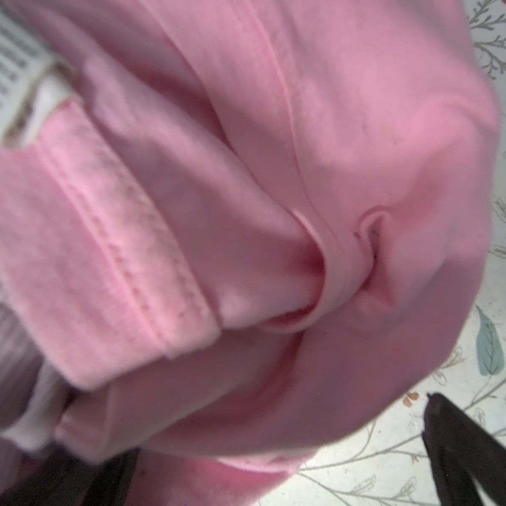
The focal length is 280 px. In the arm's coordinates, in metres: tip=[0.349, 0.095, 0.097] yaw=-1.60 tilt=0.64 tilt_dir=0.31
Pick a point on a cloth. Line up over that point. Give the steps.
Cloth: pixel (311, 113)
Where the gripper would land: (316, 353)
Error right in the picture ≈ 0.014 m
Error up in the picture ≈ 0.082 m
Picture right, in the arm's axes = (cos(yaw), sin(yaw)) = (cos(-1.60), sin(-1.60)) = (-0.029, -1.000)
Picture up, in the arm's axes = (-sin(yaw), cos(yaw)) = (1.000, -0.029)
Move = error right × picture right + error up × picture up = 0.014 × (-0.029, -1.000) + 0.082 × (1.000, -0.029) = (0.082, -0.016) m
Target = tip + move = (0.349, 0.095) + (0.082, -0.016) = (0.431, 0.079) m
Distance to move = √(0.082² + (-0.016)²) = 0.084 m
Lined up already (within 0.02 m)? 0.084 ≥ 0.02, so no
